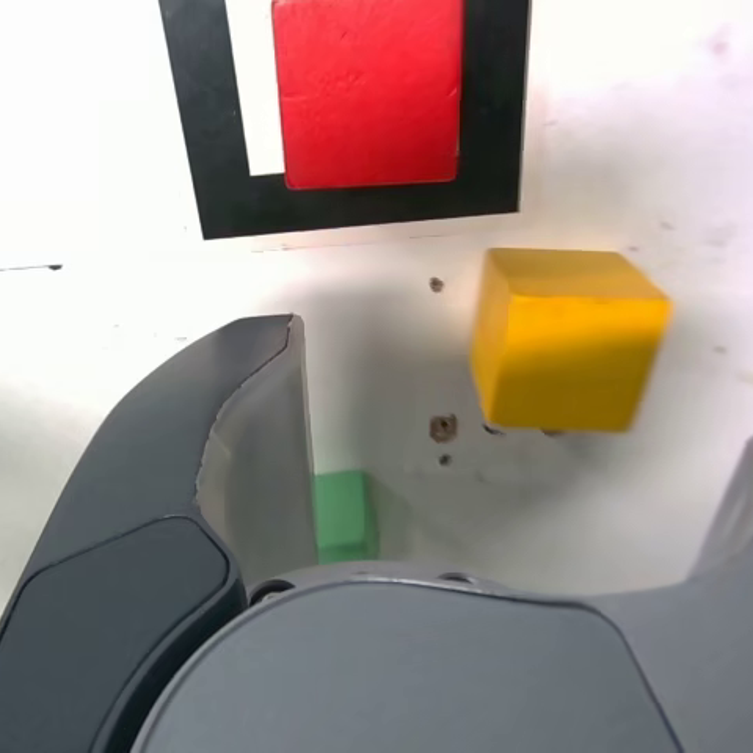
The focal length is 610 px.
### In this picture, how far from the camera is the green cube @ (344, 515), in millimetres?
218

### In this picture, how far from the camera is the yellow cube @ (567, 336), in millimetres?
158

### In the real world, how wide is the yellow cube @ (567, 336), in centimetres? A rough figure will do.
5

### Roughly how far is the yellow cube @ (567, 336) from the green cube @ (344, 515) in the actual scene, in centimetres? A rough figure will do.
10

